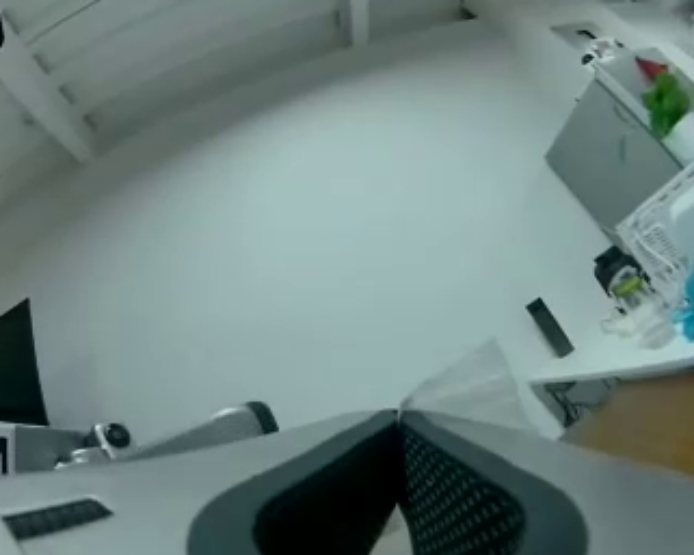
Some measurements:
**How far into the scene is the surface at <128, 74>, counting from the camera (m)? No need to be exact.**
approx. 1.4 m

**The surface at <656, 221> from the surface at <107, 143>, distance (m)? No need to be exact.**
approx. 2.4 m

**Give me the range from the camera to the surface at <124, 255>. I need it in m. No need to be exact.**
approx. 1.4 m

**camera distance: the surface at <107, 143> less than the surface at <656, 221>? True or false?**
false

**The surface at <426, 212> and the surface at <355, 55>: which of them is farther from the lens?**
the surface at <355, 55>

